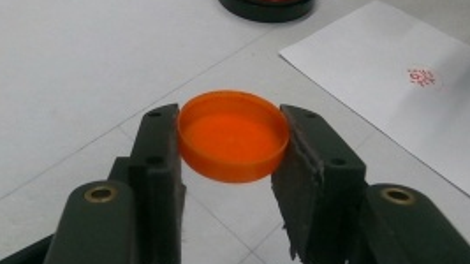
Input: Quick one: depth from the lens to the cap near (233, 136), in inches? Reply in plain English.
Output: The cap near (233, 136) sits 3.4 in from the camera.
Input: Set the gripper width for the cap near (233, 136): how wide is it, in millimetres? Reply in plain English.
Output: The width of the cap near (233, 136) is 25 mm.
